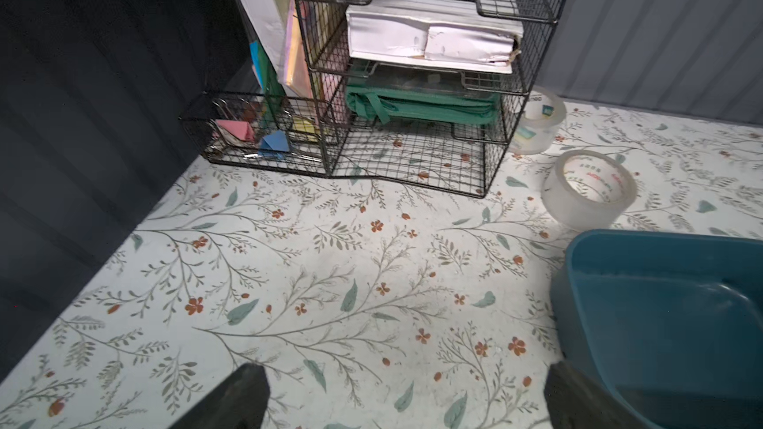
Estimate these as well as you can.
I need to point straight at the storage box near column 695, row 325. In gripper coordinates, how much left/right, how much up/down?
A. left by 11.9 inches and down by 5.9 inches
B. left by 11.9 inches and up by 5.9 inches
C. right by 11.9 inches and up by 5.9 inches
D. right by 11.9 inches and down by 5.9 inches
D
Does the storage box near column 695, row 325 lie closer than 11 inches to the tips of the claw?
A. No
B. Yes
A
